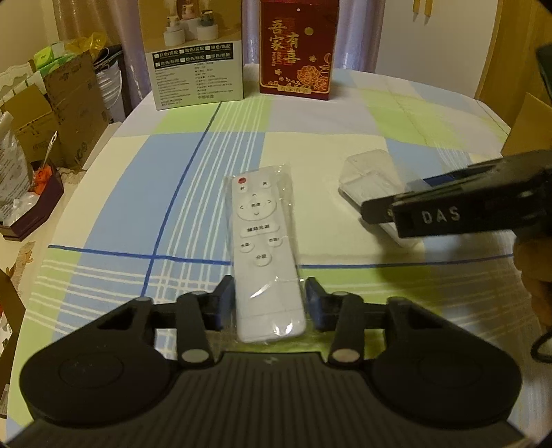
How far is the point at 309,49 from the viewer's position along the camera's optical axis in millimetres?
290

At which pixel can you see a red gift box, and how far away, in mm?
[298,52], 296 mm

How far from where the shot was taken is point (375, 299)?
161 millimetres

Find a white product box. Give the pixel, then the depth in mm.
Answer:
[197,69], 291 mm

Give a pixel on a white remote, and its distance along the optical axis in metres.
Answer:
(262,234), 0.175 metres

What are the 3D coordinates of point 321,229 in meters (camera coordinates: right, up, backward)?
(0.039, -0.007, -0.198)

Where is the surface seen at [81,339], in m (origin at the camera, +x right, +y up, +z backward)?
(-0.056, -0.035, -0.055)

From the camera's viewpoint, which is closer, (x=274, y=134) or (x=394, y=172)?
(x=394, y=172)

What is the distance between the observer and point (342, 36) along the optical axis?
102.3cm

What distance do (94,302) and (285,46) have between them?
1.186 feet

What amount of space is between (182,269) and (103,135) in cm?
107.5

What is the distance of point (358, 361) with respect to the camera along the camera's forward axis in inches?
2.29

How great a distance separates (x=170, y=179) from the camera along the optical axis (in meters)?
0.234

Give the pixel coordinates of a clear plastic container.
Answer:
[369, 172]

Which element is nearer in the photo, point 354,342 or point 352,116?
point 354,342

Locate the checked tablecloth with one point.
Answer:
(138, 193)

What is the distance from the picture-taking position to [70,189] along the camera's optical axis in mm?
620

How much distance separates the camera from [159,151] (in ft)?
0.865

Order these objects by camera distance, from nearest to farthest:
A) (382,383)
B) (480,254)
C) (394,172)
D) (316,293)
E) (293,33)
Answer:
(382,383) < (316,293) < (480,254) < (394,172) < (293,33)

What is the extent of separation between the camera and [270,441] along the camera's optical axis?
35mm

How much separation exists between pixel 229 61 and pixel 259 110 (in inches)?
3.21

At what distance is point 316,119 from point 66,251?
12.47 inches
